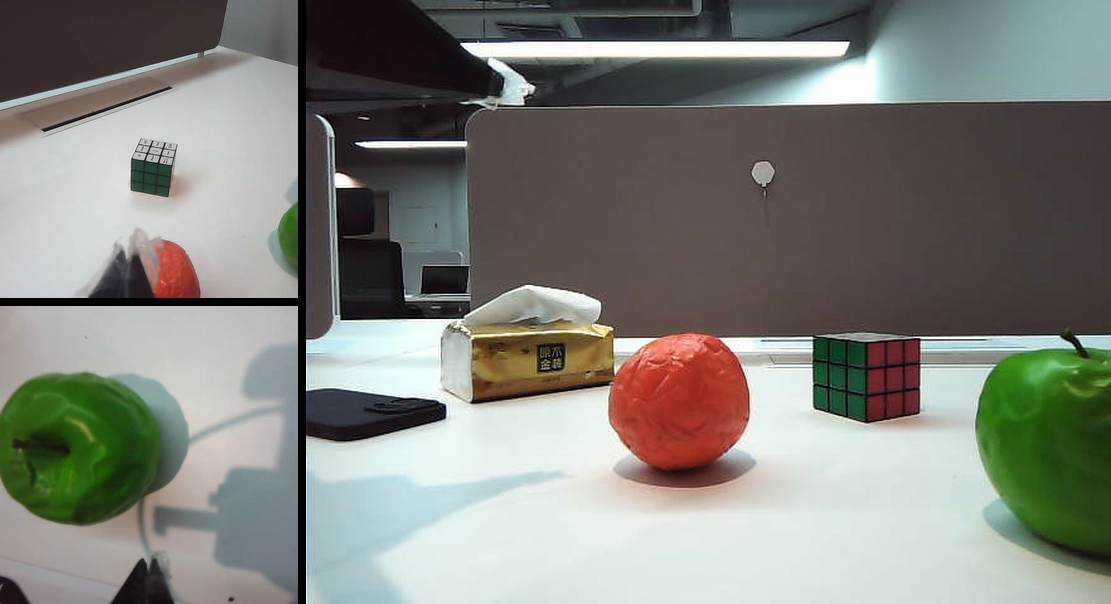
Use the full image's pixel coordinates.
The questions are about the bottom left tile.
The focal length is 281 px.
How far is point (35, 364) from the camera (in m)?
0.20
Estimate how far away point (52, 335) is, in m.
0.20
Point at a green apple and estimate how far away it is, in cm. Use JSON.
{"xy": [76, 447], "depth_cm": 12.0}
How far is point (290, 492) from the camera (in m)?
0.17
